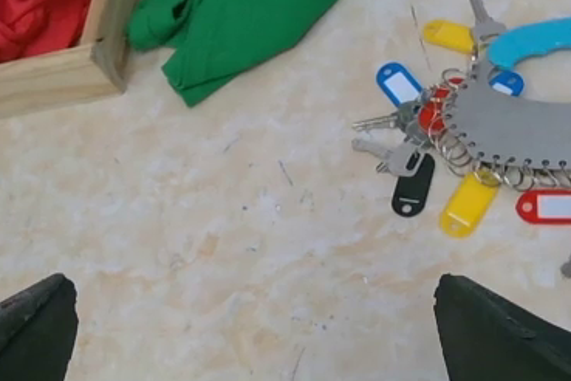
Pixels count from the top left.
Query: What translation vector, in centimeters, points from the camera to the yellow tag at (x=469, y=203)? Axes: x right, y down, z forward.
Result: [12.2, 0.1, 38.1]
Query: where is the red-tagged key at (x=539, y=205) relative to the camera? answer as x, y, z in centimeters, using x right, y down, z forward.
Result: [16.1, 0.2, 36.8]
